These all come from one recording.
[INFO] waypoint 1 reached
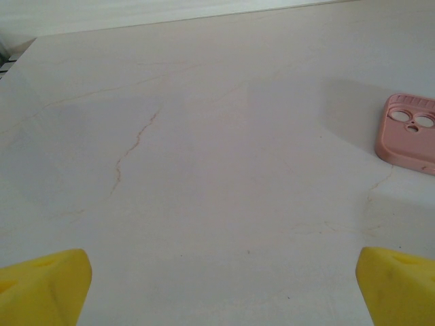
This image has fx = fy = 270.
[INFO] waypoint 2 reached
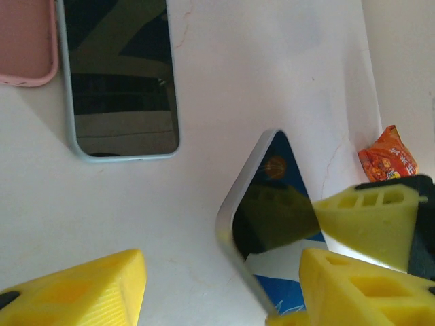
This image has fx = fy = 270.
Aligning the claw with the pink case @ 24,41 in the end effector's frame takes 0.106 metres left and 0.069 metres up.
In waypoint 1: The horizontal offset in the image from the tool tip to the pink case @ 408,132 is 0.149 metres right.
